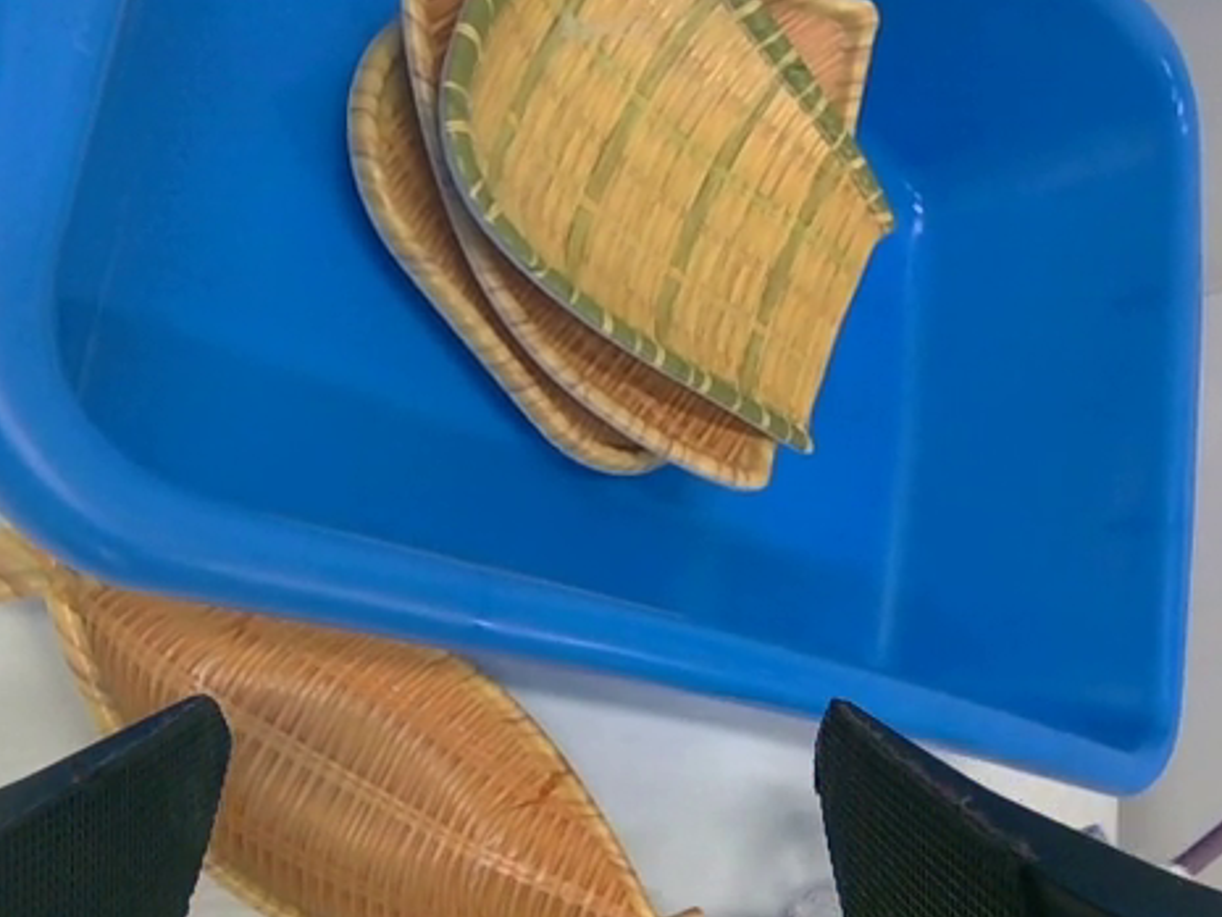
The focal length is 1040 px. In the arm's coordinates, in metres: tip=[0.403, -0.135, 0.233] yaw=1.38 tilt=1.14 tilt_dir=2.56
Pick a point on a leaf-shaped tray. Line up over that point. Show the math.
Leaf-shaped tray: at (642, 137)
Spot straight below the gripper: (88, 714)
Error right in the picture ≈ 0.188 m
Error up in the picture ≈ 0.236 m
Picture right, in the arm's axes = (cos(yaw), sin(yaw)) = (cos(1.38), sin(1.38)) = (0.190, 0.982)
Picture up, in the arm's axes = (-sin(yaw), cos(yaw)) = (-0.982, 0.190)
Move = error right * picture right + error up * picture up = 0.188 * (0.190, 0.982) + 0.236 * (-0.982, 0.190) = (-0.196, 0.229) m
Target = tip + move = (0.403, -0.135) + (-0.196, 0.229) = (0.207, 0.094) m
Length of the move = sqrt((-0.196)^2 + 0.229^2) = 0.301 m
Lined up before moving (within 0.02 m)? 0.301 >= 0.02, so no
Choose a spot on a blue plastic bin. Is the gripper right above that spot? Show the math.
Blue plastic bin: at (193, 374)
Spot straight below the gripper: (88, 714)
Error right in the picture ≈ 0.023 m
Error up in the picture ≈ 0.110 m
Picture right, in the arm's axes = (cos(yaw), sin(yaw)) = (cos(1.38), sin(1.38)) = (0.190, 0.982)
Picture up, in the arm's axes = (-sin(yaw), cos(yaw)) = (-0.982, 0.190)
Move = error right * picture right + error up * picture up = 0.023 * (0.190, 0.982) + 0.110 * (-0.982, 0.190) = (-0.104, 0.043) m
Target = tip + move = (0.403, -0.135) + (-0.104, 0.043) = (0.299, -0.092) m
Length of the move = sqrt((-0.104)^2 + 0.043^2) = 0.113 m
Lined up (within 0.02 m)? 0.113 >= 0.02, so no
